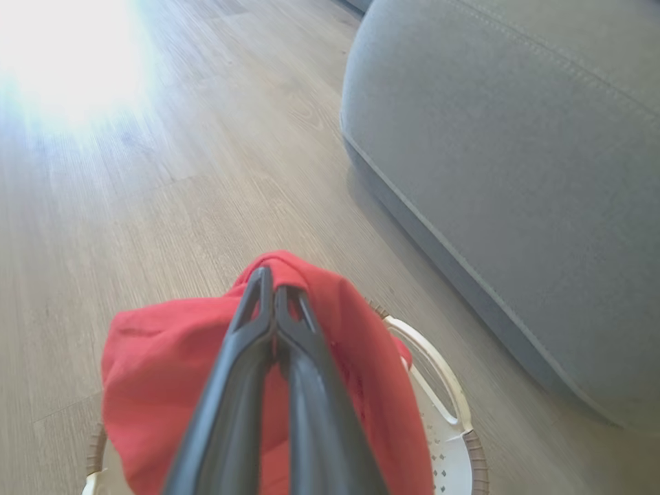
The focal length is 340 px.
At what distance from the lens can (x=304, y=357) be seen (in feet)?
0.239

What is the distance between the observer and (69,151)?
61.2cm

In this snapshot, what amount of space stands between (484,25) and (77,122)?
783 millimetres

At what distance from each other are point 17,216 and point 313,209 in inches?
20.87

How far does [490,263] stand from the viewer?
39.3 cm

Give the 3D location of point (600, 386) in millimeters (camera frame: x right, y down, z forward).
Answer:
(252, 130, 341)

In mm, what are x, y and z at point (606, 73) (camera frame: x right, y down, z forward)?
(214, -135, 275)

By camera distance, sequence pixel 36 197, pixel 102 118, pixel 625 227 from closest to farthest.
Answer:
pixel 625 227 → pixel 36 197 → pixel 102 118

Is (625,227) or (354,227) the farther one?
(354,227)

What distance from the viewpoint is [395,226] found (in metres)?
0.605

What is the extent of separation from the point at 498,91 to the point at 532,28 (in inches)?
2.26

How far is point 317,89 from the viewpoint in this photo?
0.819 meters

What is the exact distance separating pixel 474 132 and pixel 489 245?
0.396 feet

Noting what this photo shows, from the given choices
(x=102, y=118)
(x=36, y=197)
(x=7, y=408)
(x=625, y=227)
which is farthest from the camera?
(x=102, y=118)

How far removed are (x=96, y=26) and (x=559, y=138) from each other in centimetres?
122.1

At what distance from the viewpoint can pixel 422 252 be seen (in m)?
0.583

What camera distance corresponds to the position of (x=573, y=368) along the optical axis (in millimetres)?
356

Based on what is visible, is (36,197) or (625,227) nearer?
(625,227)

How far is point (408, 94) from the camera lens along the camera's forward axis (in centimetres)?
40.0

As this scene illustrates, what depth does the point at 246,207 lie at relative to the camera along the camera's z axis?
589mm

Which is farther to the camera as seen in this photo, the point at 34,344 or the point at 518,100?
the point at 34,344

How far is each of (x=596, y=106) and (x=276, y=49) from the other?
0.854 m

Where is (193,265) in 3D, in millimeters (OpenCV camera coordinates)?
(-218, 29, 515)
